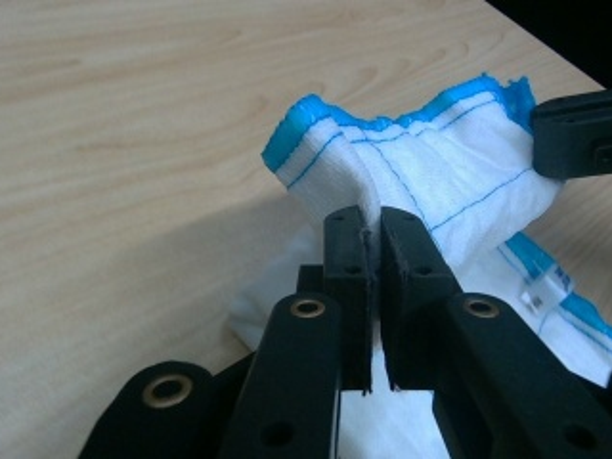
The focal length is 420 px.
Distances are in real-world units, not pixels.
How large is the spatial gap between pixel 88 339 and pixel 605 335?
0.21m

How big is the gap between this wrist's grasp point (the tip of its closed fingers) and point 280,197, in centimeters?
8.9

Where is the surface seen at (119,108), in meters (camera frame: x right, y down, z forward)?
(-0.089, -0.058, 0.204)

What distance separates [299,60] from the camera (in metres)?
0.27

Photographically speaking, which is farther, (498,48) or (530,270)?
(498,48)

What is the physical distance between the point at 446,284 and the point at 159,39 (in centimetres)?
23.6

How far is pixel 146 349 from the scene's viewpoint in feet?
0.47

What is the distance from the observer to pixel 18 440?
120mm

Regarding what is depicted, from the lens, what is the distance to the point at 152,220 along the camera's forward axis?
6.75 inches

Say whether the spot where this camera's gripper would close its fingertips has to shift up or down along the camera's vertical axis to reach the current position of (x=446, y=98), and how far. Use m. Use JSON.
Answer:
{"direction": "up", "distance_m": 0.056}

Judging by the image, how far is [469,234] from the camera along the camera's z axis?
0.12m

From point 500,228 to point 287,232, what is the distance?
0.289 feet

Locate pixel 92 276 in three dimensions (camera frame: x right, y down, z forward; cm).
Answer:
(-7.6, 1.7, 15.3)

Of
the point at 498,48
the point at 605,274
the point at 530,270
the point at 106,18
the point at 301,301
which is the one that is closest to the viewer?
the point at 301,301

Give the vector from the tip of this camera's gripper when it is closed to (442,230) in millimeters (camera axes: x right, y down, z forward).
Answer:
(21, -7, -2)

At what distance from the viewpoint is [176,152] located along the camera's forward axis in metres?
0.20

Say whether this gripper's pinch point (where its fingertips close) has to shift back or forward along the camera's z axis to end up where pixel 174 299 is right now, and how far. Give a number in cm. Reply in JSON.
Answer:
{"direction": "forward", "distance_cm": 4.2}

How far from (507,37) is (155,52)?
12.43 inches

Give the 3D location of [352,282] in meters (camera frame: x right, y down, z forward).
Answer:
(0.009, 0.010, 0.076)

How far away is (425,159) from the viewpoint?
124 mm

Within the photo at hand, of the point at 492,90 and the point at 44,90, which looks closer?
the point at 492,90

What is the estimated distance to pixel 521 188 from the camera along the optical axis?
0.470 feet

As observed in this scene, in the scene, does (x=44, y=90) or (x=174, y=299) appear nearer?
(x=174, y=299)

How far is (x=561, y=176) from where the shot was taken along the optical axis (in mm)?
149

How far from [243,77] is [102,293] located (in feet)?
0.48

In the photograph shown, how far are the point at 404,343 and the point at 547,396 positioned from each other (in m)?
0.03

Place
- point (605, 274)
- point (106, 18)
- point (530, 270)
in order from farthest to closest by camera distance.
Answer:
point (106, 18) > point (605, 274) > point (530, 270)
